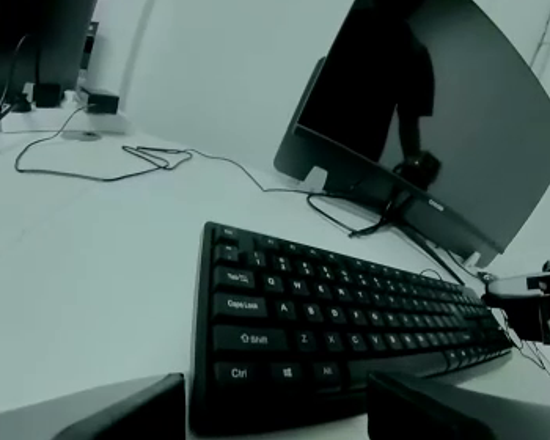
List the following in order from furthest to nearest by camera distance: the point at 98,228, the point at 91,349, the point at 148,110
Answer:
the point at 148,110 > the point at 98,228 > the point at 91,349

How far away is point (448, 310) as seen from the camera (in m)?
0.215

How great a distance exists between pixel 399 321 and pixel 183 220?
22.0cm

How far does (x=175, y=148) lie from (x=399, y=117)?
1.306 feet

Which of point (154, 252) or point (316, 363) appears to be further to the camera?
point (154, 252)

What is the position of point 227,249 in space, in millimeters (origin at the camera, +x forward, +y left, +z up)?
(153, 31, -19)

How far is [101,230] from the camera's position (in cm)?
17.1

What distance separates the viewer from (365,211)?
53.6 centimetres

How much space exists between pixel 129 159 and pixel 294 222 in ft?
0.834

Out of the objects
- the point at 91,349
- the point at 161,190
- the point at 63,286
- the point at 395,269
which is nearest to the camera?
the point at 91,349

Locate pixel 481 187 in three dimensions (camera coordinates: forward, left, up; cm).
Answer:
(40.5, -42.8, 8.1)

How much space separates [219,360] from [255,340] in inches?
0.81

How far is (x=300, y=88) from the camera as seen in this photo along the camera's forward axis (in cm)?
49.6

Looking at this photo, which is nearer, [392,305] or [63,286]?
[63,286]

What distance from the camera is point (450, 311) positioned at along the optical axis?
0.702 ft

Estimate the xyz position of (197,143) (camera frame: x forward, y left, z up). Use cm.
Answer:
(52.8, 17.6, 17.7)

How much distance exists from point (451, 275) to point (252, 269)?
1.704 ft

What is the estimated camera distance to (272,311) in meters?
0.127

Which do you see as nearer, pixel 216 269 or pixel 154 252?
pixel 216 269

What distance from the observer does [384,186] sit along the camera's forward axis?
497 millimetres

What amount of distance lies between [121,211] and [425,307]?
0.308 meters

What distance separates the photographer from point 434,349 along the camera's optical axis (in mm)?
158

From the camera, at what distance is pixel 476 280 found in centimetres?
54.4
